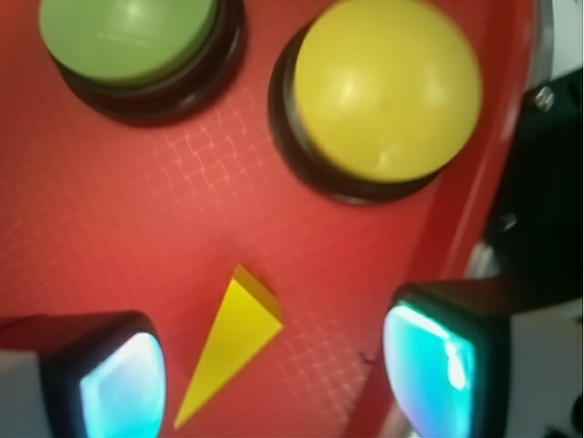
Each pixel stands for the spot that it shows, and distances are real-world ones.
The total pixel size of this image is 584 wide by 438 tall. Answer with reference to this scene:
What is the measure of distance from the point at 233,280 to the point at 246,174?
0.169ft

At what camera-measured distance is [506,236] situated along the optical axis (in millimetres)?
125

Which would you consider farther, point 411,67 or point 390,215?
point 390,215

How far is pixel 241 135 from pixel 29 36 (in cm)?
12.3

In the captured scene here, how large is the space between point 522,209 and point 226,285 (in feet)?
0.447

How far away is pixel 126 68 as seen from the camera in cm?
10.4

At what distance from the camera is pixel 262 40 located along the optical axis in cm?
13.8

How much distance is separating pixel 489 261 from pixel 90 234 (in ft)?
0.613

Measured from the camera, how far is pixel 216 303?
0.466 feet

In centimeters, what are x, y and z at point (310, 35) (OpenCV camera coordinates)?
(1.2, -6.7, 10.4)

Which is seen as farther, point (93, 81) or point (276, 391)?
point (276, 391)

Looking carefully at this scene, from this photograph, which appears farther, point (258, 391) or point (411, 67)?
point (258, 391)

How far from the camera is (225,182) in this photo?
0.140 m

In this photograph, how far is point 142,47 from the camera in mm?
104

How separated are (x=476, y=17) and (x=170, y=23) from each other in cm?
14.8

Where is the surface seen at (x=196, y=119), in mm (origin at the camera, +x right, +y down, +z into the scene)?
(-38, -49, 139)

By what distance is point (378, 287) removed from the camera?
0.143 metres

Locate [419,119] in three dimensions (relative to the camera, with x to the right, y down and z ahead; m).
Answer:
(0.050, -0.037, 0.105)

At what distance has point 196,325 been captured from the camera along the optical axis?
5.60 inches

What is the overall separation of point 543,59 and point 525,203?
7.1cm

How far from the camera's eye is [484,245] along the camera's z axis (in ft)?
0.430
